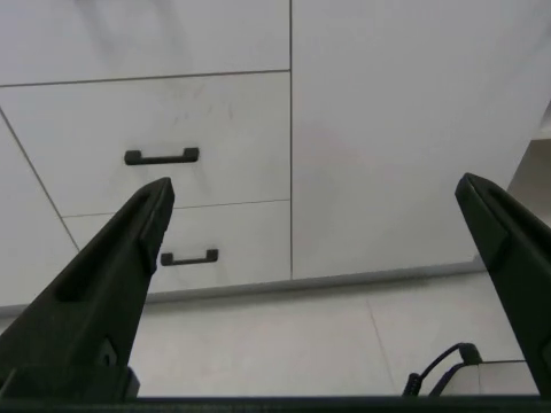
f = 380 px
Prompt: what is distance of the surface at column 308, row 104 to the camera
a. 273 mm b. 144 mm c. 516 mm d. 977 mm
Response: c. 516 mm

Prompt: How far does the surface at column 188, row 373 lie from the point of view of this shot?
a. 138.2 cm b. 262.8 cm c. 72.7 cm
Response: c. 72.7 cm

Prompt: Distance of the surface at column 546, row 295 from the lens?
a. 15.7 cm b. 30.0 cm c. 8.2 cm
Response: c. 8.2 cm

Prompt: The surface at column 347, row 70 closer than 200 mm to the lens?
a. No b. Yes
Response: a. No

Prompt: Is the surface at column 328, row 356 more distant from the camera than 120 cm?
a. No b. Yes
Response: a. No

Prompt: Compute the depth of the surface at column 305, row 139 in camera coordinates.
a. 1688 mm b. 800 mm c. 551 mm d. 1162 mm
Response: c. 551 mm

